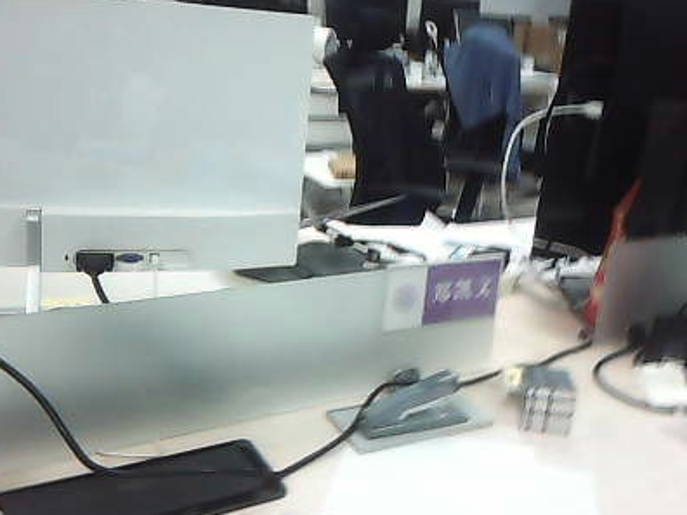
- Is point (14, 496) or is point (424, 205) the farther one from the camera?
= point (424, 205)
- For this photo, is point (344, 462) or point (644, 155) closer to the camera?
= point (344, 462)
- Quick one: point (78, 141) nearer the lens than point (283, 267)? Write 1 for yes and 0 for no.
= 1
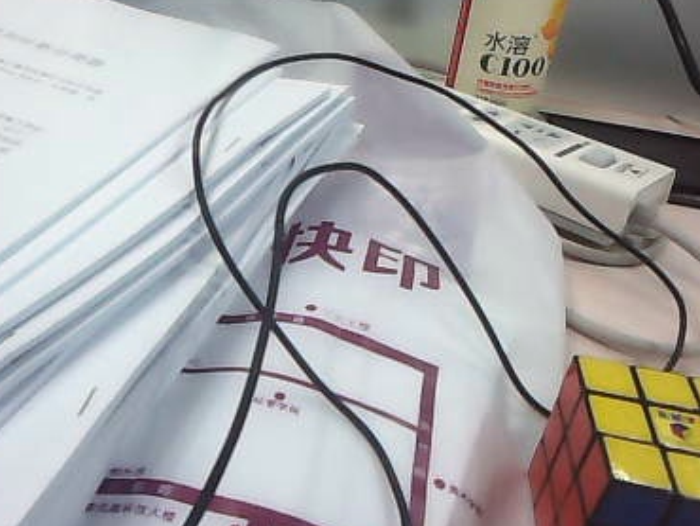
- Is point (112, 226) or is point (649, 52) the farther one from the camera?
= point (649, 52)
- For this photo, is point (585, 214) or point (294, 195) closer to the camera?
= point (294, 195)
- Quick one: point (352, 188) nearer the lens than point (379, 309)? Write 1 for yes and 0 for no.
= 0
